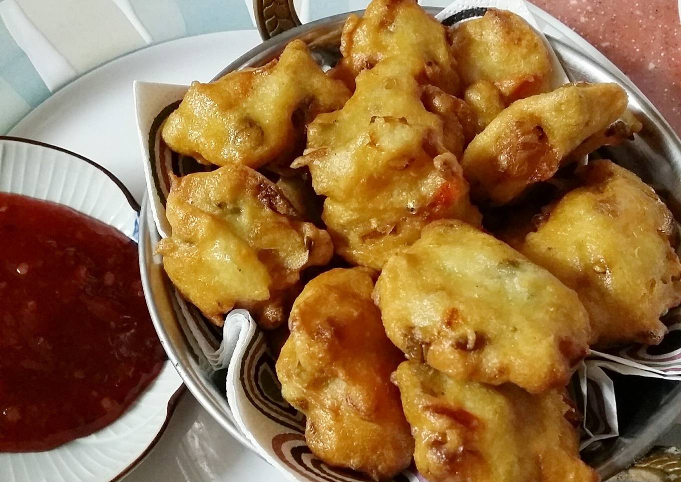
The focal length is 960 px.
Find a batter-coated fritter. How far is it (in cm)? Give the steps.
Location: (480, 310)
Edge pixels: (382, 269), (583, 355)
Size in pixels = sqrt((583 - 382)**2 + (355 - 269)**2) = 219 px
Physical size ~ 6.2 cm
Depth = focal length * physical size / size in pixels = 960 * 6.2 / 219 = 27.2 cm
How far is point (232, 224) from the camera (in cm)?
31.1
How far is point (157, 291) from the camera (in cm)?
32.7
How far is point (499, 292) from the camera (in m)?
0.274
